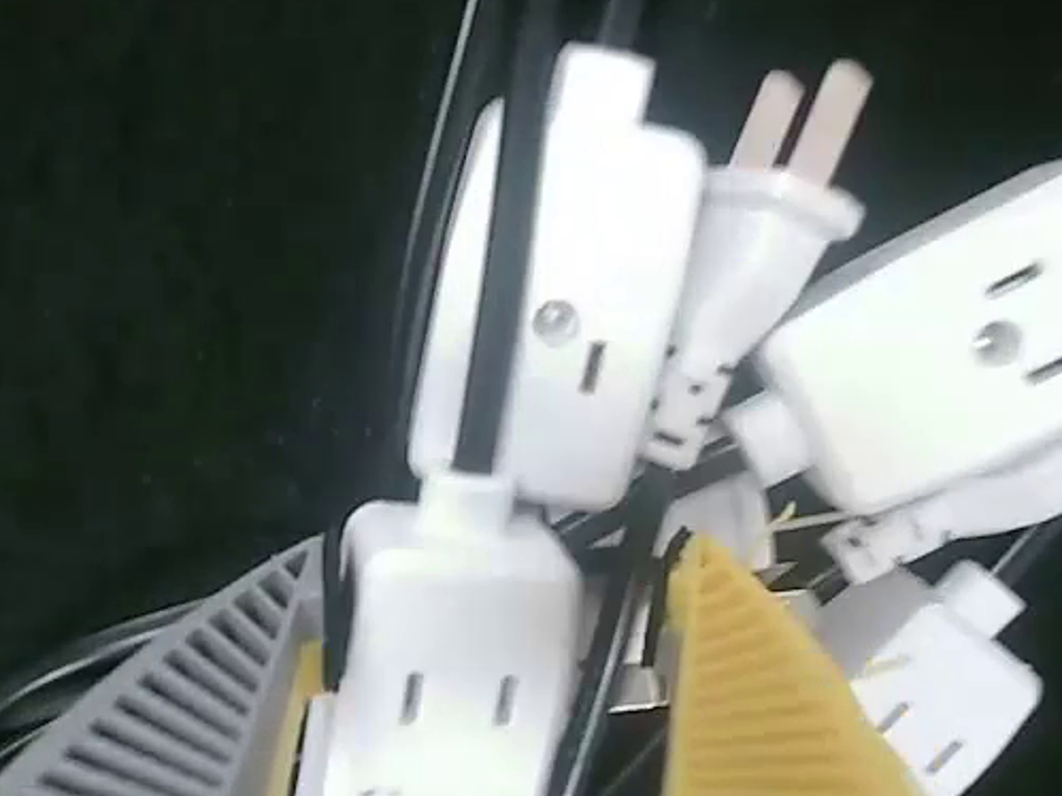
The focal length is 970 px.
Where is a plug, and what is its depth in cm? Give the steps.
Pixel: (975, 339)
Opposite edges: (904, 234), (1019, 457)
Size in pixels = √((1019 − 904)² + (457 − 234)²) = 251 px
Real size ≈ 3.0 cm
Distance from the camera = focal length × real size ÷ size in pixels = 970 × 3.0 ÷ 251 = 11.6 cm
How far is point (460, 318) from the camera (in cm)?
11.7
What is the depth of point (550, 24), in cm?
11.5
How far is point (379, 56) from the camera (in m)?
0.12
